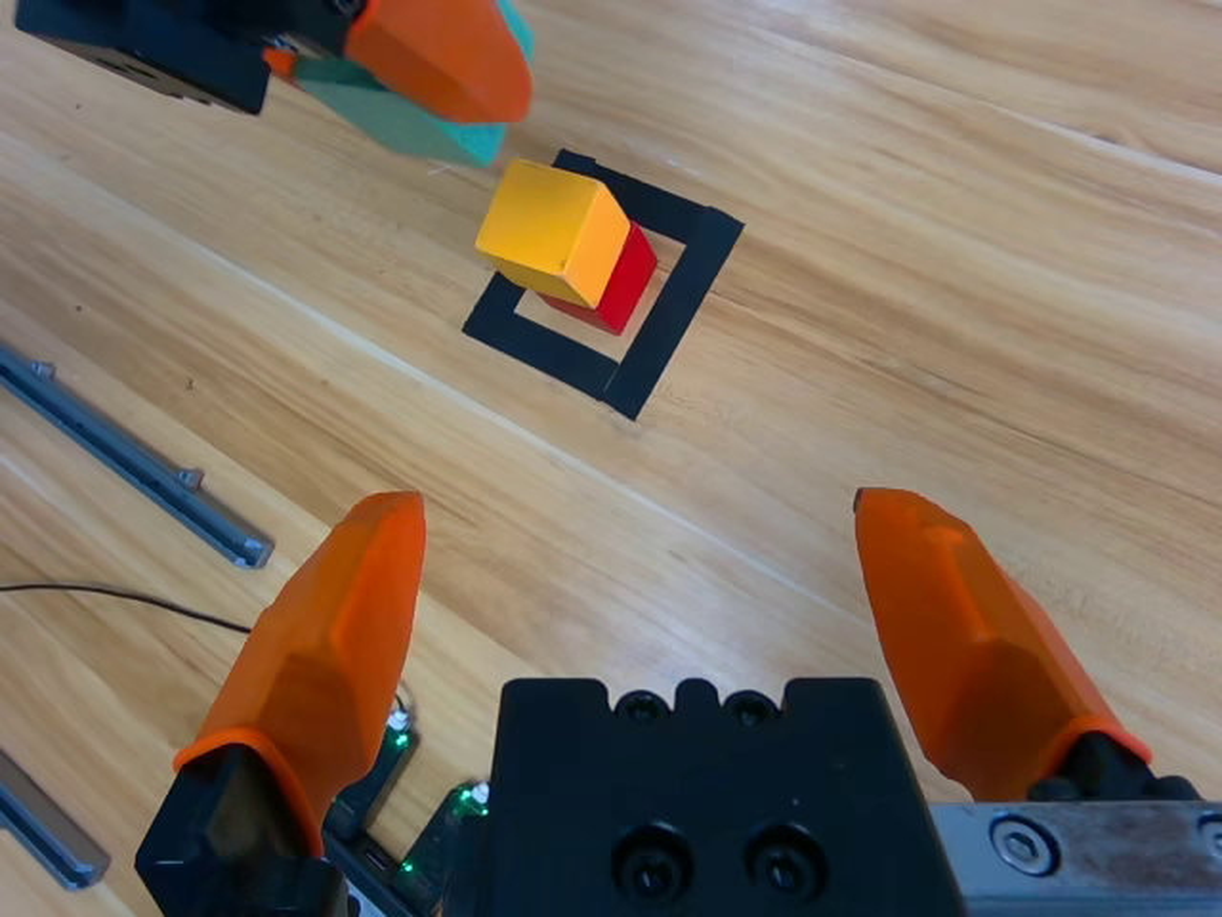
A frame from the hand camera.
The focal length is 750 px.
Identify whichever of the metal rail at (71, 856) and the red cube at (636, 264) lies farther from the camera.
metal rail
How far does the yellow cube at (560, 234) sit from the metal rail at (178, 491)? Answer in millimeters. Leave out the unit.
258
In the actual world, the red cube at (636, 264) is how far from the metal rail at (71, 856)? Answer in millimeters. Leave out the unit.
418
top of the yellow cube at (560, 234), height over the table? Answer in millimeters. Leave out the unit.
81
